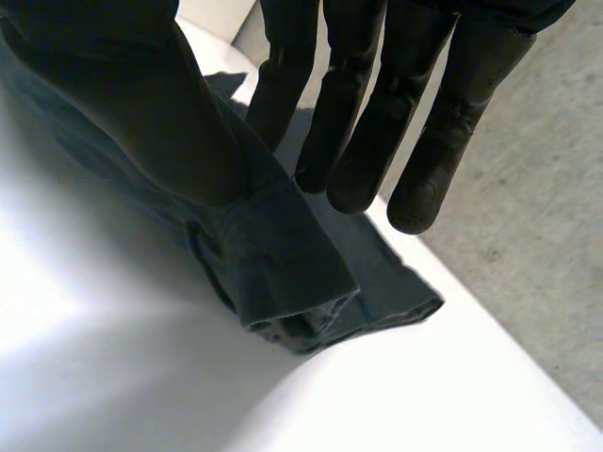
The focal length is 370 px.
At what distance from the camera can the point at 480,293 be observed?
0.634 metres

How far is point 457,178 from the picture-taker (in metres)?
0.654

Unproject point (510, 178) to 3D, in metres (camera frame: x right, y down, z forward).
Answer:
(0.349, -0.073, 0.607)

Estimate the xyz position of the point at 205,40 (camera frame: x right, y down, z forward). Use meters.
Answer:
(-0.199, -0.393, 0.796)

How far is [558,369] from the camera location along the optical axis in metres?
0.572

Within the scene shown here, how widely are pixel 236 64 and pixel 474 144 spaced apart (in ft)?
1.684

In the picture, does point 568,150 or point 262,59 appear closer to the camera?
point 568,150

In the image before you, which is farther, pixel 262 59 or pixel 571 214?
pixel 262 59

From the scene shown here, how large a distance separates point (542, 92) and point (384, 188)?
0.973ft

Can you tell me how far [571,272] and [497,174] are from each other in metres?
0.186

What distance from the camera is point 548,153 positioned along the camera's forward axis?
1.891 ft

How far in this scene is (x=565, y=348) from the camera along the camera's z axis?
0.567m

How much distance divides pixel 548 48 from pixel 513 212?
0.260 meters

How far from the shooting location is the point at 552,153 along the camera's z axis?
0.574 meters

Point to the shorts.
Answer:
[282,263]

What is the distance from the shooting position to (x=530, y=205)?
591mm

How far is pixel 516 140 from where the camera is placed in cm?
60.1
